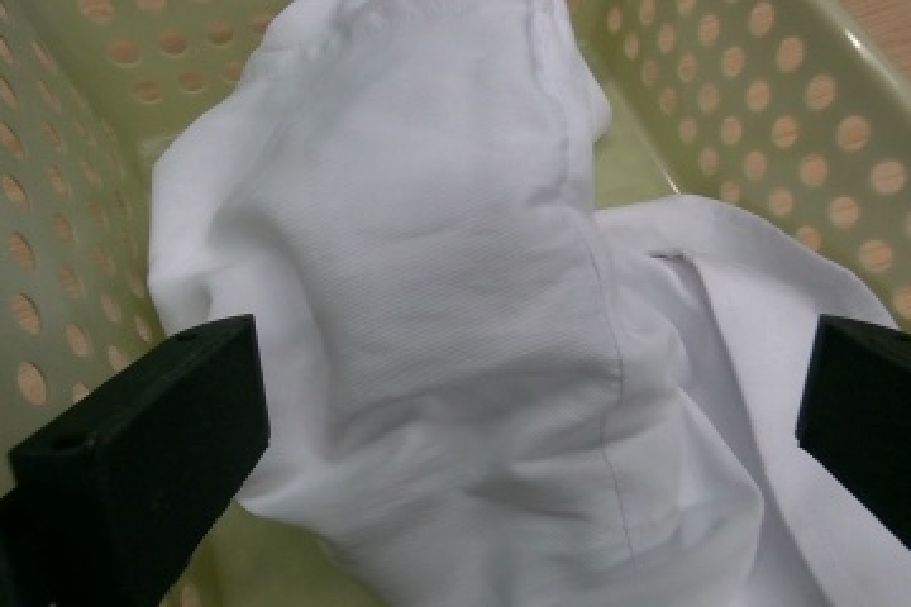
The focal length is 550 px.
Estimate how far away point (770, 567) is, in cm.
13.1
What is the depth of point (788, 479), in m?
0.136
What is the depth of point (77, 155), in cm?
15.6
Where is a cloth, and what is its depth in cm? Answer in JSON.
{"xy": [471, 330], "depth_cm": 11.5}
